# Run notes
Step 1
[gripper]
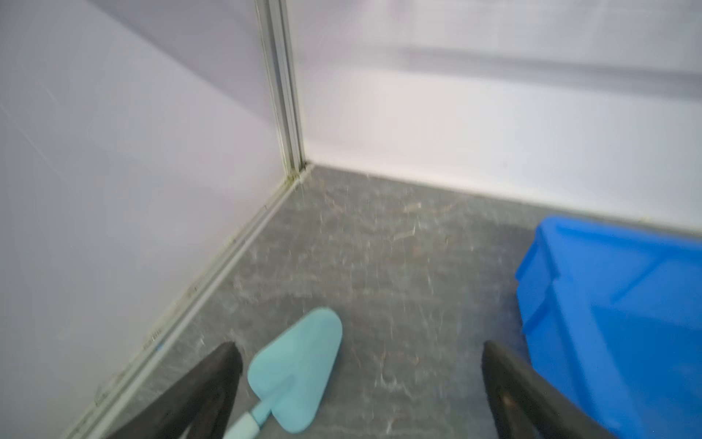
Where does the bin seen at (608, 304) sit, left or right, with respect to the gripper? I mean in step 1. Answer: right
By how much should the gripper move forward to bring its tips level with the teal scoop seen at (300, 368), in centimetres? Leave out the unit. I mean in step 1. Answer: 8.3
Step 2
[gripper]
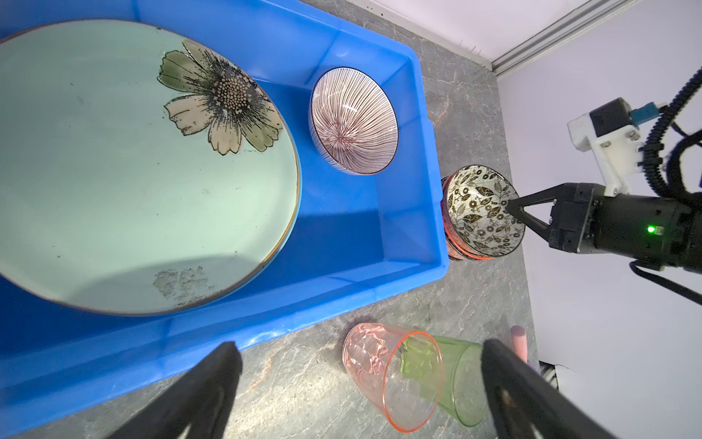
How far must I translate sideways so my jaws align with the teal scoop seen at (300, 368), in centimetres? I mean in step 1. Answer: left by 4.9
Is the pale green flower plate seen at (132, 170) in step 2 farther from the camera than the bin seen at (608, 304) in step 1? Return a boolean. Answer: false
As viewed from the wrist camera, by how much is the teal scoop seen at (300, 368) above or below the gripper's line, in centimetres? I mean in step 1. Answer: down by 13.1
